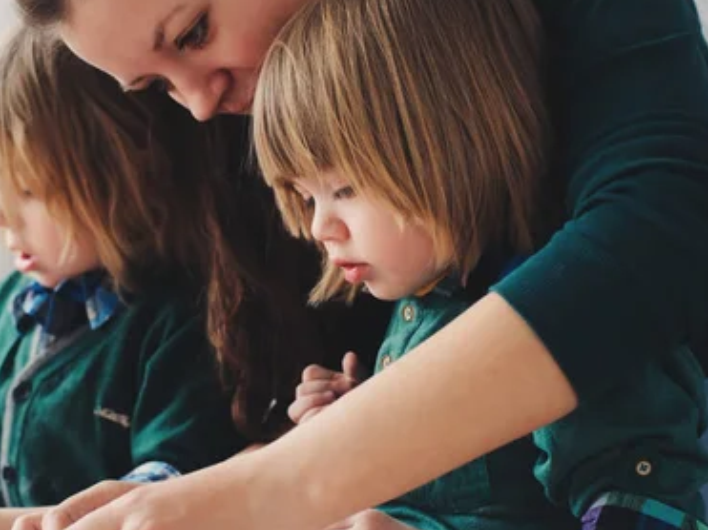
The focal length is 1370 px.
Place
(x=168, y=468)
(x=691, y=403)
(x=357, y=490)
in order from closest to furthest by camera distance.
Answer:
(x=357, y=490)
(x=691, y=403)
(x=168, y=468)

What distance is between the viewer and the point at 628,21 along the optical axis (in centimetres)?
107

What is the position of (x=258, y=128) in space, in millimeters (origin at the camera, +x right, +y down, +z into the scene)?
(-78, -112, 1128)

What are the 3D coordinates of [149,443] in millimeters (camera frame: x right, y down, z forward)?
(-200, 175, 1333)

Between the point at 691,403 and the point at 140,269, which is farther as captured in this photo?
the point at 140,269

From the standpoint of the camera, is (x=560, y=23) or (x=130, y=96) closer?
(x=560, y=23)

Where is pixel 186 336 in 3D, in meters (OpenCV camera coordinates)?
(-0.17, 0.07, 1.39)

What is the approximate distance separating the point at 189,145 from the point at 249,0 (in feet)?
1.01

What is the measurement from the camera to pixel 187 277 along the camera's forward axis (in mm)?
1452

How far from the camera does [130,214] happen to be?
1.41 metres

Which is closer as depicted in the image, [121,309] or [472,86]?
[472,86]

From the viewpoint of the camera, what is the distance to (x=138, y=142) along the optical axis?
1.41 metres

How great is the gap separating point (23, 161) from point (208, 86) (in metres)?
0.29

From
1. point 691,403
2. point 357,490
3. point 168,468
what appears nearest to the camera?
point 357,490

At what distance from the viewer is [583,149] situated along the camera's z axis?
1048 mm

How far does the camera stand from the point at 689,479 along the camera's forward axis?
1.02 meters

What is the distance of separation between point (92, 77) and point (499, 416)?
0.70m

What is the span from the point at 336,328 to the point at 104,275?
256 millimetres

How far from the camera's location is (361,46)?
3.55ft

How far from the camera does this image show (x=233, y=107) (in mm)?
1228

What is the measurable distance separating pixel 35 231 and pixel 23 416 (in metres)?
0.20

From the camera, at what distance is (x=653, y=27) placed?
1070 millimetres

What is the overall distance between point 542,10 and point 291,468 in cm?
48
